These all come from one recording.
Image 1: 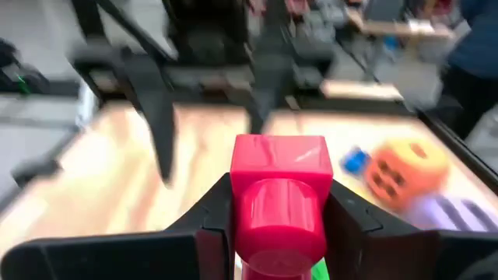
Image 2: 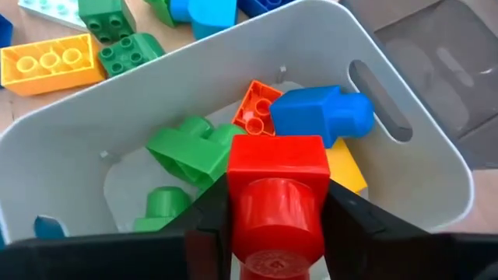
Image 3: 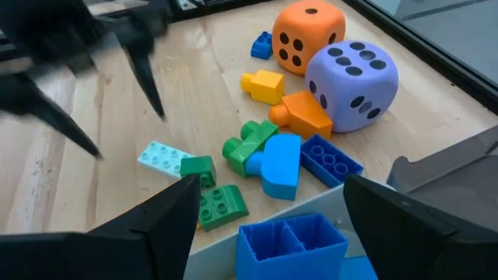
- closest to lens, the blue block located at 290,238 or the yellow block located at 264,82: the blue block
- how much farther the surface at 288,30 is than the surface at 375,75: 3.5in
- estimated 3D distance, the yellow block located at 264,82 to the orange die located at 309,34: 3.3in
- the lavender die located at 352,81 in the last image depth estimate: 10.0in
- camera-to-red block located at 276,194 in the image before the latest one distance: 2.9in
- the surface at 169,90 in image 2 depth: 5.9in
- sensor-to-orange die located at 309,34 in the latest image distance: 12.9in
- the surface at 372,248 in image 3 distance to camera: 3.4in
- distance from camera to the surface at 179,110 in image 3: 14.1in
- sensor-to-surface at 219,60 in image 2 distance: 5.9in
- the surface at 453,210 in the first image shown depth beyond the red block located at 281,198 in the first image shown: 7.7in
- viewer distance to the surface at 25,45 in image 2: 7.4in
